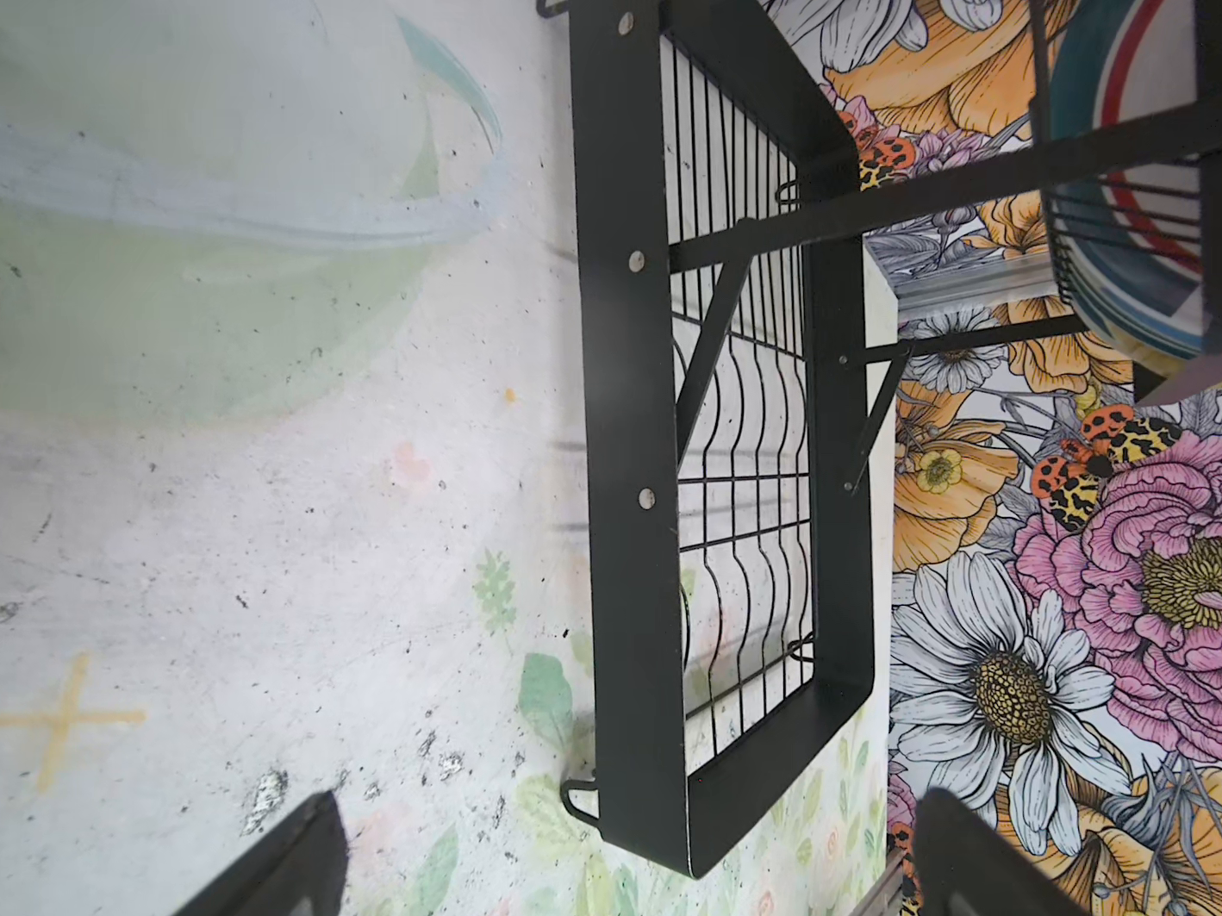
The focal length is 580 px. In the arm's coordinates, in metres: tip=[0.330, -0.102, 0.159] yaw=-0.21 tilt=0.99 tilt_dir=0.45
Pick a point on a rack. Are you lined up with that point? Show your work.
Rack: pixel (633, 448)
Going straight down, the gripper lands at: (272, 688)
Offset right in the picture ≈ 0.118 m
Offset up in the picture ≈ 0.081 m
Picture right, in the arm's axes = (cos(yaw), sin(yaw)) = (cos(-0.21), sin(-0.21)) = (0.978, -0.208)
Picture up, in the arm's axes = (-sin(yaw), cos(yaw)) = (0.208, 0.978)
Move = offset right × picture right + offset up × picture up = 0.118 × (0.978, -0.208) + 0.081 × (0.208, 0.978) = (0.132, 0.055) m
Target = tip + move = (0.330, -0.102) + (0.132, 0.055) = (0.462, -0.047) m
Distance to move = √(0.132² + 0.055²) = 0.143 m
Lined up (within 0.02 m)? 0.143 ≥ 0.02, so no
